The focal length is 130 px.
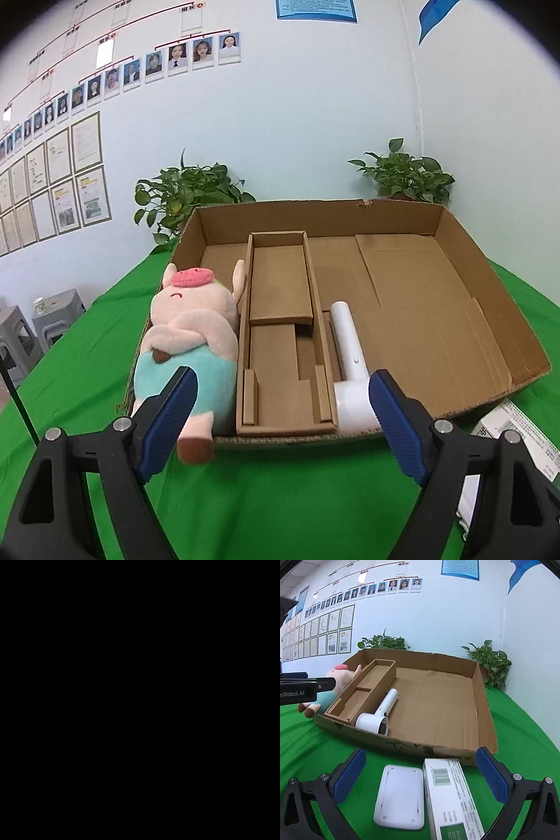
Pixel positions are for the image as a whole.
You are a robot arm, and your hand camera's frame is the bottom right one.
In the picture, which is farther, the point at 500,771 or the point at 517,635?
the point at 517,635

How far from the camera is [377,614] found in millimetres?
1194

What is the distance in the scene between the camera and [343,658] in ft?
4.824

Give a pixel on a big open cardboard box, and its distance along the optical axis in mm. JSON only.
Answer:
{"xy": [484, 710], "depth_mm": 280}

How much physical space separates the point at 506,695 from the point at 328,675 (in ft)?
3.239

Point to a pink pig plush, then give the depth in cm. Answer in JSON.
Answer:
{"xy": [342, 676], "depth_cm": 29.5}

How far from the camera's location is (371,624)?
4.083 feet

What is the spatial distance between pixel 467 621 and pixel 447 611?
0.207 m

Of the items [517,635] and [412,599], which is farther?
[412,599]

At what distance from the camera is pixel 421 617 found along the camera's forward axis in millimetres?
1122

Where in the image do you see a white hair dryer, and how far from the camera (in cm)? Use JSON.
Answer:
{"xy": [381, 715], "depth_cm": 27.2}

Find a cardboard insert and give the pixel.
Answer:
(368, 689)

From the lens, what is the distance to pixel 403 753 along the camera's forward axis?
9.29 inches

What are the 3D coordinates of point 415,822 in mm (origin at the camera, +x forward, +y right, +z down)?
(108, -5, 148)

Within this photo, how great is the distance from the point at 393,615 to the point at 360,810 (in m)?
1.494

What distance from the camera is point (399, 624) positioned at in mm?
1188

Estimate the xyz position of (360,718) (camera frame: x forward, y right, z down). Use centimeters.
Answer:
(24.2, -11.9, 3.6)

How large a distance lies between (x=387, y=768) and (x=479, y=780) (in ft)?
0.550

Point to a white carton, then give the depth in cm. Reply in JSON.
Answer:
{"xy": [452, 797], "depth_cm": 13.5}

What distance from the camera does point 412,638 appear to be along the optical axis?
1.216 metres

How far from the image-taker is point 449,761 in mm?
198

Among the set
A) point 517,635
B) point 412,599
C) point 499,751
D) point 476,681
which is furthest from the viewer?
point 412,599
